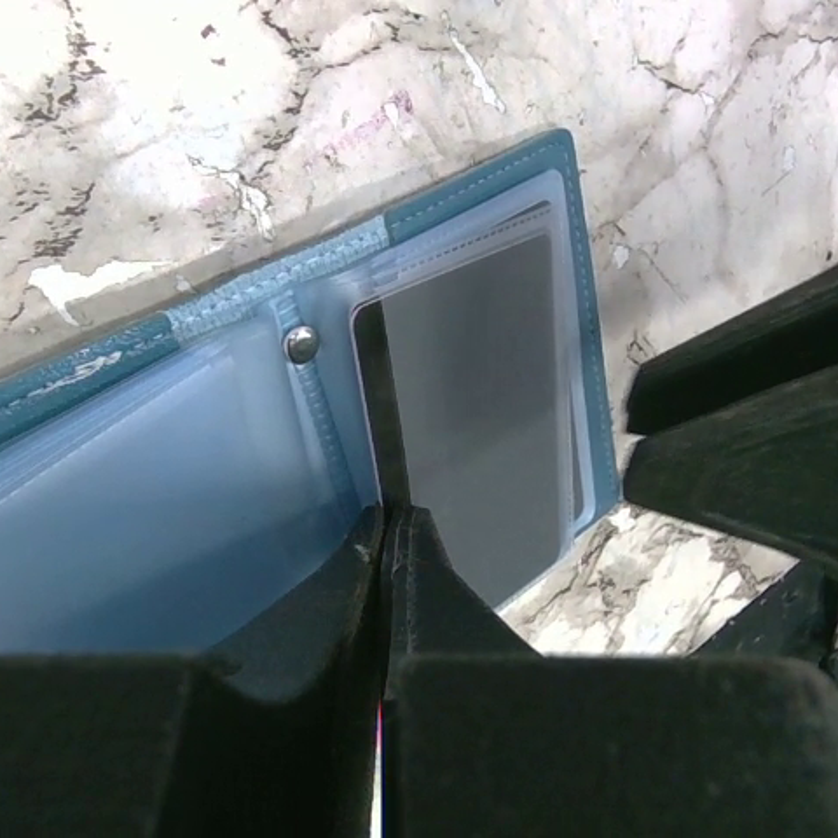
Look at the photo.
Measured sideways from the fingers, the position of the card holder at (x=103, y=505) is 43 mm left.
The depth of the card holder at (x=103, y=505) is 116 mm.
